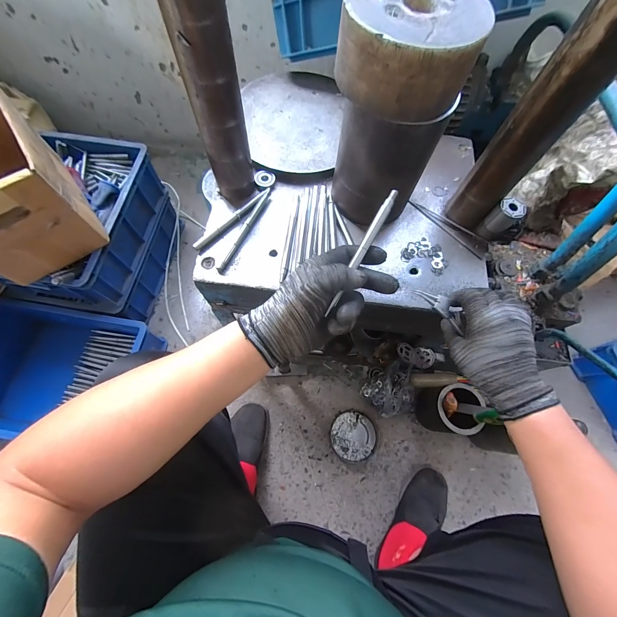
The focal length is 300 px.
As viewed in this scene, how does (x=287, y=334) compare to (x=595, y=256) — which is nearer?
(x=287, y=334)

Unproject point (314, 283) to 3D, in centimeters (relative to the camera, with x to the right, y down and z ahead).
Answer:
(0.6, -2.4, 28.7)

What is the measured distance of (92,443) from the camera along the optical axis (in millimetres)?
254

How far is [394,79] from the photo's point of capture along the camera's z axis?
29.0 centimetres

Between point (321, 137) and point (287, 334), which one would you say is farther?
point (321, 137)

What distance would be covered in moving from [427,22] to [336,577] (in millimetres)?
555

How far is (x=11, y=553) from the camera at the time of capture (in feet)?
0.665

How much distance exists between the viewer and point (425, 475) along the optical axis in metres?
0.727

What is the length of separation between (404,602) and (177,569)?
0.287 meters

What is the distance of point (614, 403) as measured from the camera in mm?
800

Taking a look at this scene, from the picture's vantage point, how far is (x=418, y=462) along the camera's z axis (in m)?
0.767

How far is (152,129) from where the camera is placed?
1.075 meters

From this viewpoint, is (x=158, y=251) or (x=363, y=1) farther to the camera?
(x=158, y=251)

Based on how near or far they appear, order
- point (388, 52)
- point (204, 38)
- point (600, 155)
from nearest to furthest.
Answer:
point (388, 52) < point (204, 38) < point (600, 155)

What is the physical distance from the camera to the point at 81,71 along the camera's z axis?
2.996 ft

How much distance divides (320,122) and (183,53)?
0.294m

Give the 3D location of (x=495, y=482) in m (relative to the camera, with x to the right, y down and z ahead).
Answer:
(0.479, 0.444, 0.755)

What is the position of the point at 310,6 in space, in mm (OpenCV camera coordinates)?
(4, -526, 514)

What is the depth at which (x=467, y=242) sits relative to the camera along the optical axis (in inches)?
19.46

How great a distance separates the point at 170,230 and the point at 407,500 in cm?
97.6

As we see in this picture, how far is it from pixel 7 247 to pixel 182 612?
0.618m

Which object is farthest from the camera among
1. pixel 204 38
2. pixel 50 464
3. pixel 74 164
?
pixel 74 164

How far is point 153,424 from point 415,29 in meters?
0.436
